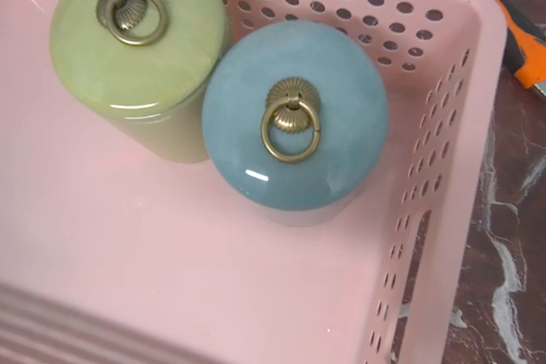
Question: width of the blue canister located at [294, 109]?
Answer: 7.8 cm

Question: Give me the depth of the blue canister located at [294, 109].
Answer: 15.0 cm

